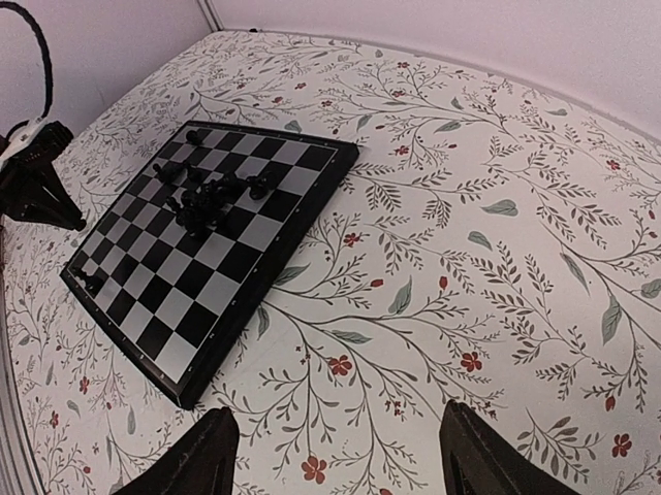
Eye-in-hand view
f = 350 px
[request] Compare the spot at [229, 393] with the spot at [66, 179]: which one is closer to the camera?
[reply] The spot at [229, 393]
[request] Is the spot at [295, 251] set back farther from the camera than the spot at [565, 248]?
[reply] Yes
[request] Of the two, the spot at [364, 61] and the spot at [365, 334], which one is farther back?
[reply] The spot at [364, 61]
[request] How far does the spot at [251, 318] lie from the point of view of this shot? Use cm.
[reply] 27.5 cm
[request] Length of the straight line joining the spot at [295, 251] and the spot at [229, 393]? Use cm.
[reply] 13.1 cm
